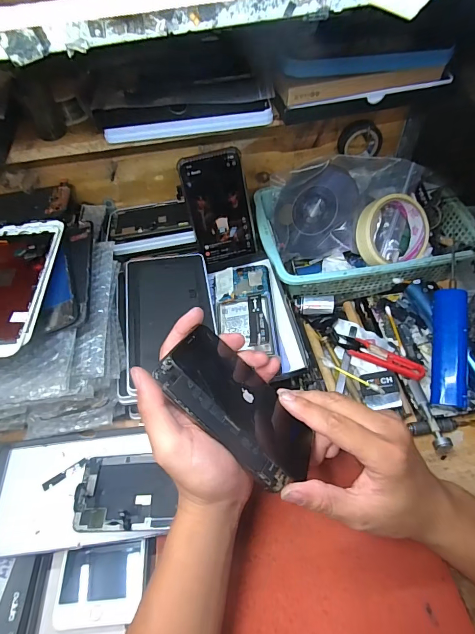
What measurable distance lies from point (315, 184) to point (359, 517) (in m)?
0.40

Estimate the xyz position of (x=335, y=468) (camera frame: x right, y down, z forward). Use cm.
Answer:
(9.9, 15.3, 37.2)

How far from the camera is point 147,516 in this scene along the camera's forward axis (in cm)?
33.8

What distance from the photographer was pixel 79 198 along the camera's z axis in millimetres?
508

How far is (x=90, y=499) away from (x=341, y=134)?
529mm

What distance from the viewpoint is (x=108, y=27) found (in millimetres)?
159

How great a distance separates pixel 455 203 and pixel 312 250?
203 mm

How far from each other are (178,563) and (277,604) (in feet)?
0.39

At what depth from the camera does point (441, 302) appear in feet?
1.37

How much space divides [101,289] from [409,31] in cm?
45.7

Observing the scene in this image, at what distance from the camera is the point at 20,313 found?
314mm

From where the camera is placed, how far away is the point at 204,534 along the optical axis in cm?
26.6

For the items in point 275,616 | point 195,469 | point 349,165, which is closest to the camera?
point 195,469

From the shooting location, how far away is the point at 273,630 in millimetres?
304

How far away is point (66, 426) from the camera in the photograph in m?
0.39

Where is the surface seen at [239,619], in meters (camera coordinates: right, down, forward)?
(0.002, 0.254, 0.310)

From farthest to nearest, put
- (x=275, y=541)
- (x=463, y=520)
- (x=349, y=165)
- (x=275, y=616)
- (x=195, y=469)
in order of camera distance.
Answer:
(x=349, y=165) > (x=275, y=541) > (x=275, y=616) > (x=463, y=520) > (x=195, y=469)

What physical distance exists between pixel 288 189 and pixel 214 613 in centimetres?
48.6

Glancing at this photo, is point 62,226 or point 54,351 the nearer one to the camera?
point 54,351

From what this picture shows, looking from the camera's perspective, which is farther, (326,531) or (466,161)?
(466,161)

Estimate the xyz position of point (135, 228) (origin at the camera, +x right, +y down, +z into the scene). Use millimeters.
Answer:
(-138, -119, 497)

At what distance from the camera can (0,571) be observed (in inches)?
13.52

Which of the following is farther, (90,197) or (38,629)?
(90,197)
